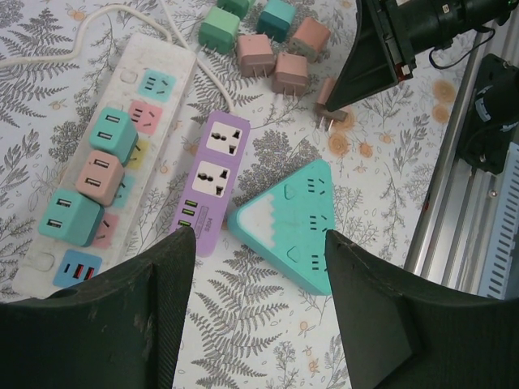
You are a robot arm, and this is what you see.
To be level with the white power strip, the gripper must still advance 266 millimeters.
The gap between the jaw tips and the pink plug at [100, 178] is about 186 millimeters.
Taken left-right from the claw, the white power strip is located 125 millimeters left.
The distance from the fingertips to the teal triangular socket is 183 millimeters.
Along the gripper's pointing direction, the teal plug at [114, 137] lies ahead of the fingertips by 139 millimeters.
